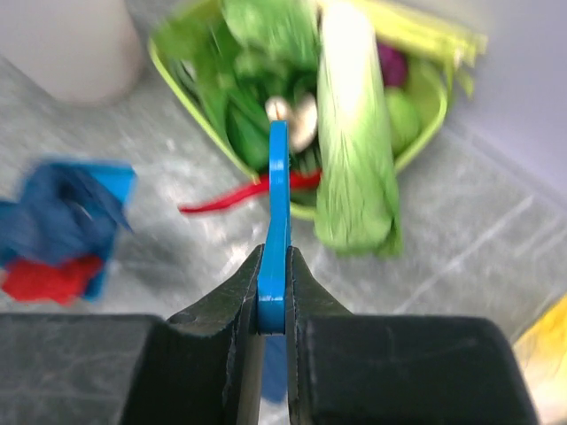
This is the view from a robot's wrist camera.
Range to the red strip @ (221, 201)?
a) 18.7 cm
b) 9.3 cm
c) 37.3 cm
c
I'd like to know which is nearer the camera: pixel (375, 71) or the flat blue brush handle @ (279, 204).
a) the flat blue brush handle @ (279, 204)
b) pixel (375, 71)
a
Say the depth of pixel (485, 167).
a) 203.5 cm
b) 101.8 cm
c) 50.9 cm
c
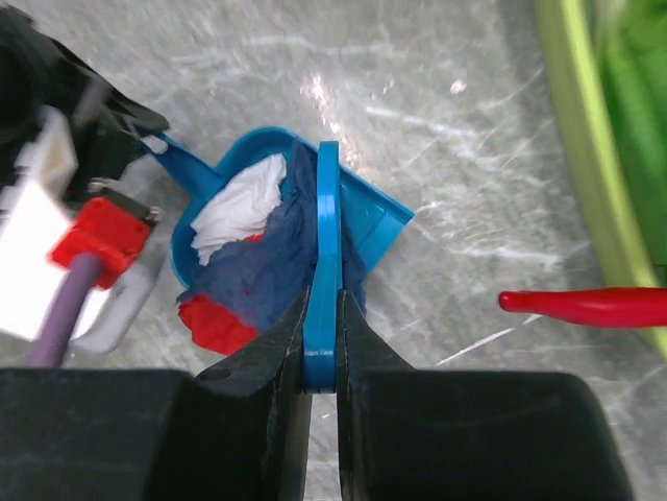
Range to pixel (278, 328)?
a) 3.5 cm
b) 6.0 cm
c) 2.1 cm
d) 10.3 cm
d
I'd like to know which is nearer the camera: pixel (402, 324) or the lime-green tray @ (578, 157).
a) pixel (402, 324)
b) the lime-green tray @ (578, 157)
b
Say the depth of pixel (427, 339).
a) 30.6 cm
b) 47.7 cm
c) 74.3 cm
a
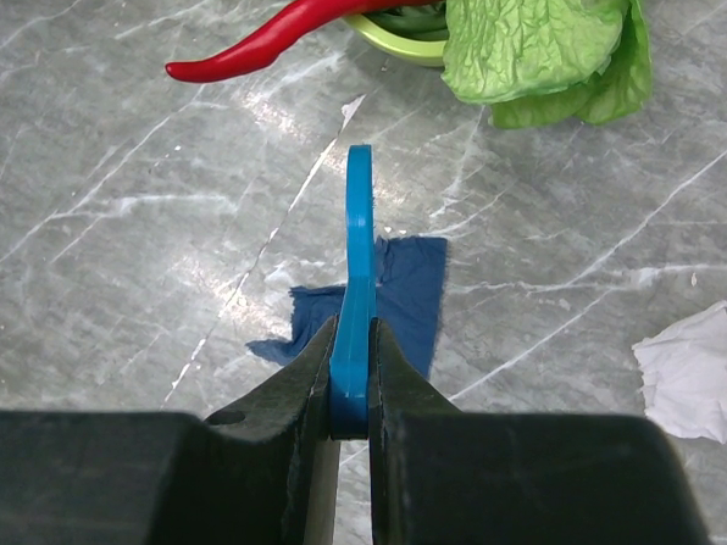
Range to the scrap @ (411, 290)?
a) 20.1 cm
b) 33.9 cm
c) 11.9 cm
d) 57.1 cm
b
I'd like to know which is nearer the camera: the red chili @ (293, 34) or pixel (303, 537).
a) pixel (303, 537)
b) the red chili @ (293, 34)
a
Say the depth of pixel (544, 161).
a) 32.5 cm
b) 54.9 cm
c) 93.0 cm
a
